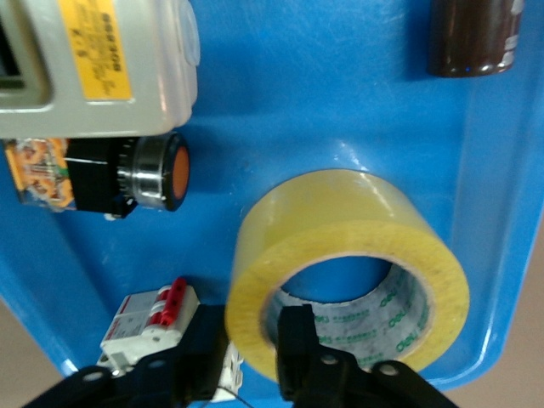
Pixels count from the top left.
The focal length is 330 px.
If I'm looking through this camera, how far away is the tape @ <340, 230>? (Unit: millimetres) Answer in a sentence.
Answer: In camera coordinates, the tape @ <340, 230> has a depth of 127 millimetres.
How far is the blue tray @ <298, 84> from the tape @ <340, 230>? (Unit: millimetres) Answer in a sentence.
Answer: The Euclidean distance from the blue tray @ <298, 84> to the tape @ <340, 230> measures 67 millimetres.
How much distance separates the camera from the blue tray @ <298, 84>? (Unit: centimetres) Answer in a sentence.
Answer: The distance from the camera to the blue tray @ <298, 84> is 14.4 centimetres.
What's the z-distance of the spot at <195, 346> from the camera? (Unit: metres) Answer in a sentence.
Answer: The z-distance from the camera to the spot at <195, 346> is 0.117 metres.
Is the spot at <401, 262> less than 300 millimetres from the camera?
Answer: yes
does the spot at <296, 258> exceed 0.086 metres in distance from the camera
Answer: yes
